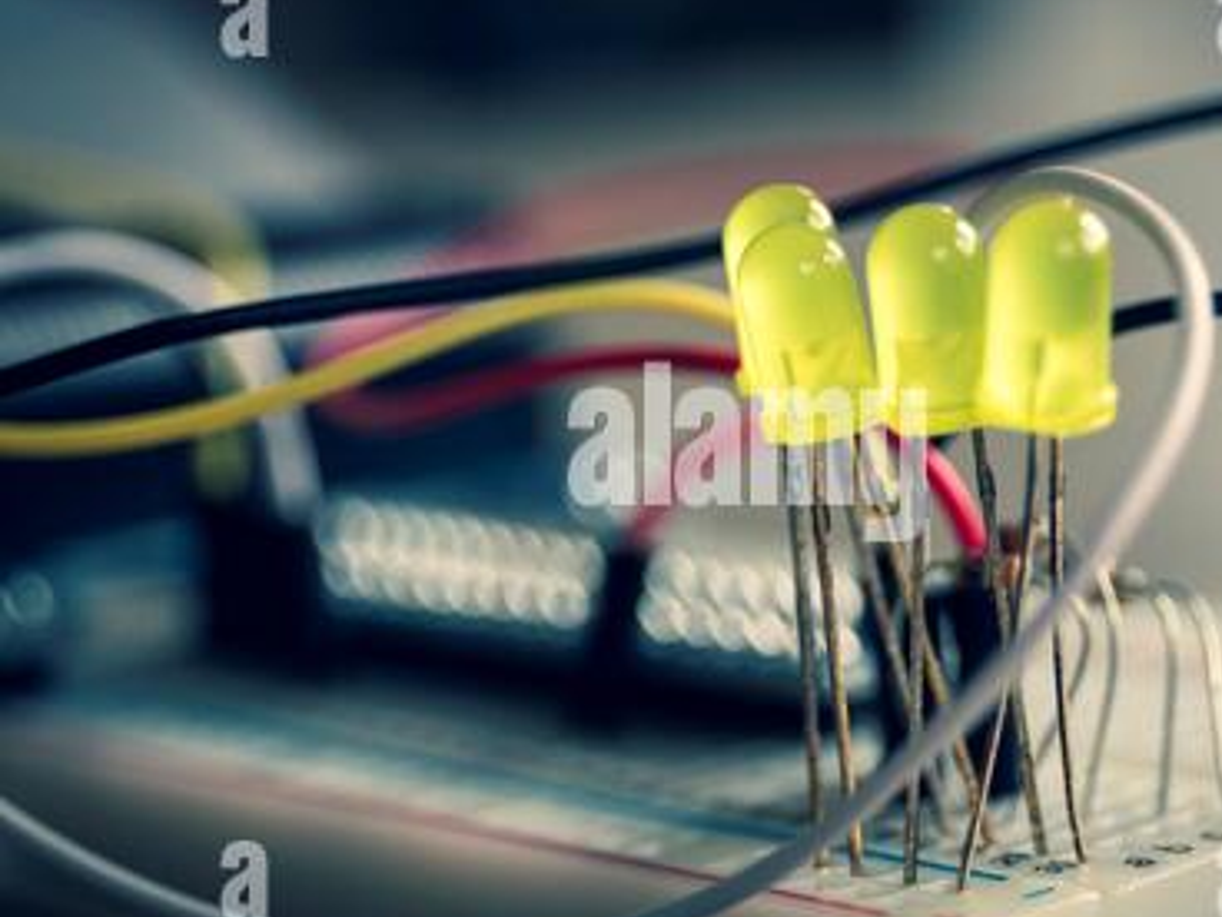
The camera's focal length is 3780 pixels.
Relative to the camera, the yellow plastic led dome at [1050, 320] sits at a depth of 13.7 centimetres.
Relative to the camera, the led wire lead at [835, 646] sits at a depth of 14.6 centimetres.
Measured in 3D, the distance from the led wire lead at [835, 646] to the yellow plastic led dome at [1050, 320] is 1.7 centimetres.
